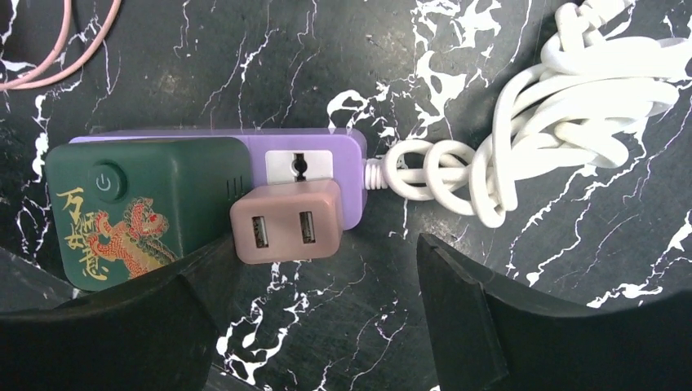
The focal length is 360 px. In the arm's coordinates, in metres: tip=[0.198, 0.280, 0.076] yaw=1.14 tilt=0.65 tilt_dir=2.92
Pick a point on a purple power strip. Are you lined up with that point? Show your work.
Purple power strip: at (343, 162)
Where the gripper would land if lowered vertically: (328, 240)
Offset right in the image: about 0.003 m
Offset up in the image: about 0.030 m
Image right, in the arm's axes = (cos(yaw), sin(yaw)) = (cos(1.14), sin(1.14)) = (0.418, 0.909)
Image up, in the arm's axes = (-sin(yaw), cos(yaw)) = (-0.909, 0.418)
Move = offset right * image right + offset up * image up = 0.003 * (0.418, 0.909) + 0.030 * (-0.909, 0.418) = (-0.026, 0.015) m
Target = tip + move = (0.198, 0.280) + (-0.026, 0.015) = (0.172, 0.295) m
Distance to move = sqrt((-0.026)^2 + 0.015^2) = 0.030 m
Lined up (within 0.02 m)? 0.030 >= 0.02, so no
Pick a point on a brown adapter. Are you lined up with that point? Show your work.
Brown adapter: at (286, 220)
Where the gripper would land if lowered vertically: (328, 240)
Offset right in the image: about -0.012 m
Offset up in the image: about 0.014 m
Image right, in the arm's axes = (cos(yaw), sin(yaw)) = (cos(1.14), sin(1.14)) = (0.418, 0.909)
Image up, in the arm's axes = (-sin(yaw), cos(yaw)) = (-0.909, 0.418)
Move = offset right * image right + offset up * image up = -0.012 * (0.418, 0.909) + 0.014 * (-0.909, 0.418) = (-0.018, -0.005) m
Target = tip + move = (0.198, 0.280) + (-0.018, -0.005) = (0.180, 0.275) m
Distance to move = sqrt((-0.018)^2 + (-0.005)^2) = 0.019 m
Lined up (within 0.02 m)? 0.019 < 0.02, so yes
